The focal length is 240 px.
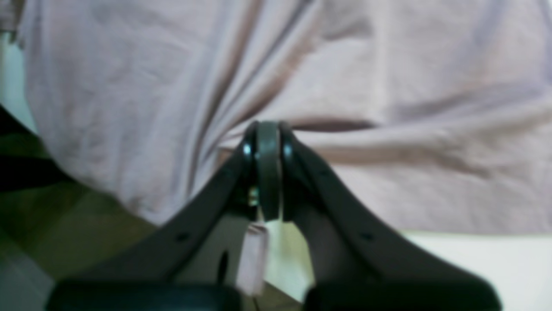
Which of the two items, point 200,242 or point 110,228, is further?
point 110,228

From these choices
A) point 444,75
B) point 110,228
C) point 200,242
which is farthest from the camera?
point 110,228

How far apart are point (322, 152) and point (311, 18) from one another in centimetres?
8.8

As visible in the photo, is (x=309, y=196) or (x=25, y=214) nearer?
(x=309, y=196)

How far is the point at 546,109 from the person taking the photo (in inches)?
5.69

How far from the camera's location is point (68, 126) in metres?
0.19

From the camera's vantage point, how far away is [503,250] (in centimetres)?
15.9

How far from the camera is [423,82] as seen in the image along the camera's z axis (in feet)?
0.50

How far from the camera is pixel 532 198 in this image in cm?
15.4

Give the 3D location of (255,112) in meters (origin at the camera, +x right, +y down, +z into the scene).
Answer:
(-0.015, -0.031, 0.166)

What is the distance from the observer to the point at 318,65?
0.514 feet

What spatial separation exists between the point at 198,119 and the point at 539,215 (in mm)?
240

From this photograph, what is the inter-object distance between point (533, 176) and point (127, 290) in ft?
0.73

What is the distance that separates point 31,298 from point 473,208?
1476 mm

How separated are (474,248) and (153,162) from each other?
0.24m

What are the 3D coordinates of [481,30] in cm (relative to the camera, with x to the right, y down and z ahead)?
(12.7, -7.8, 14.4)

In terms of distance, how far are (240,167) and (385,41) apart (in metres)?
0.13

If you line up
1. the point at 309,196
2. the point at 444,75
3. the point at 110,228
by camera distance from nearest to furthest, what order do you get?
the point at 309,196 < the point at 444,75 < the point at 110,228

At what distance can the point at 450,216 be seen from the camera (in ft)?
0.52

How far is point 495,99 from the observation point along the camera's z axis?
0.15 m

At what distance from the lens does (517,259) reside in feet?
0.52

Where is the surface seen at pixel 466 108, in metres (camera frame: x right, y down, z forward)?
(0.122, -0.031, 0.151)
